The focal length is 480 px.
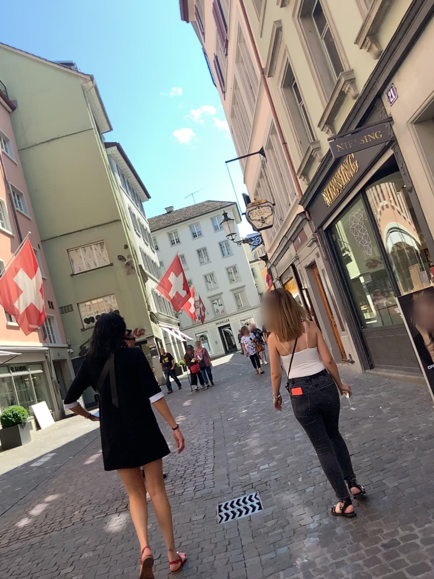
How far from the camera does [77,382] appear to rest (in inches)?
123

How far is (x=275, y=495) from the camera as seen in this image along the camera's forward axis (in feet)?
12.8

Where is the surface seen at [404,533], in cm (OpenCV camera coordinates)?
(104, 136, 268)

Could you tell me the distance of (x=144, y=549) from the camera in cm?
301

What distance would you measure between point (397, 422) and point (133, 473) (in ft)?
9.36

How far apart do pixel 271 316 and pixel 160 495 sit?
140 centimetres

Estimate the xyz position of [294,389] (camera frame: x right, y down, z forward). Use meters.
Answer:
(0.51, 0.67, 3.21)

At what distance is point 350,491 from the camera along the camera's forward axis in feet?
10.4

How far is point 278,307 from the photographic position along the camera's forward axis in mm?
3371

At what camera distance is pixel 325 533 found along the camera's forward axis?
9.78 ft

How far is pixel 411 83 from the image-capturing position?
454 cm

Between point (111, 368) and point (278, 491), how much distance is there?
186cm

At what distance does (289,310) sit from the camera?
336cm

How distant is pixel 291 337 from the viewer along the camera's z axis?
3336 millimetres

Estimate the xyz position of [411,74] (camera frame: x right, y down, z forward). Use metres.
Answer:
(1.83, -2.01, 4.55)
